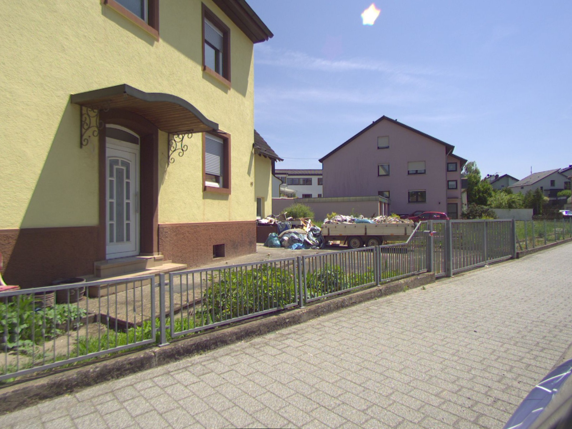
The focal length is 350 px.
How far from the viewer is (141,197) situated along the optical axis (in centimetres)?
679

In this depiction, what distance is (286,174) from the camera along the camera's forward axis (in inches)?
2710

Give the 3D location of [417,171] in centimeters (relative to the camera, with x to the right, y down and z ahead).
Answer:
(1349, -432, 3755)

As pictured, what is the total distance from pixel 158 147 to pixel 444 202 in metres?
34.9

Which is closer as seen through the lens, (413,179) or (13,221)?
(13,221)

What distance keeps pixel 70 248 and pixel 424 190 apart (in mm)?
40961

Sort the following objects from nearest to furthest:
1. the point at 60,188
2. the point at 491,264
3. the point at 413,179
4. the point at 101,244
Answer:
the point at 60,188, the point at 101,244, the point at 491,264, the point at 413,179

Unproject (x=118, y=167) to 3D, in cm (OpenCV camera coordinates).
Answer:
(-306, -82, 626)

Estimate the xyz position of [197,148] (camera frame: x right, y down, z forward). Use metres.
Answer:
(-2.06, -1.47, 8.15)

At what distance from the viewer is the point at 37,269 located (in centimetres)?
457

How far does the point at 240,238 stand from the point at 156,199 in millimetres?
3624

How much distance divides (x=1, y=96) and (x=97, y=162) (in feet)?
5.09

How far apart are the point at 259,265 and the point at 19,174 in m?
5.16

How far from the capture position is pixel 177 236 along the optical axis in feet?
24.1

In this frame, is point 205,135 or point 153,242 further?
point 205,135

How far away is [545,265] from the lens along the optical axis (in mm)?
10286

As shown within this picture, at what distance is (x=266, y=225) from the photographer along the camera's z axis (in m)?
18.1

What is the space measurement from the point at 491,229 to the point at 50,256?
35.6 ft

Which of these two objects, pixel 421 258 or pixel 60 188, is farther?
pixel 421 258

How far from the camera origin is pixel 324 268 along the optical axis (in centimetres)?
865

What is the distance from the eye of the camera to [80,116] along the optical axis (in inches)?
206

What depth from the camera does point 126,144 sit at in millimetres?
6469

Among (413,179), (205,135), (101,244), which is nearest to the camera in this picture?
(101,244)
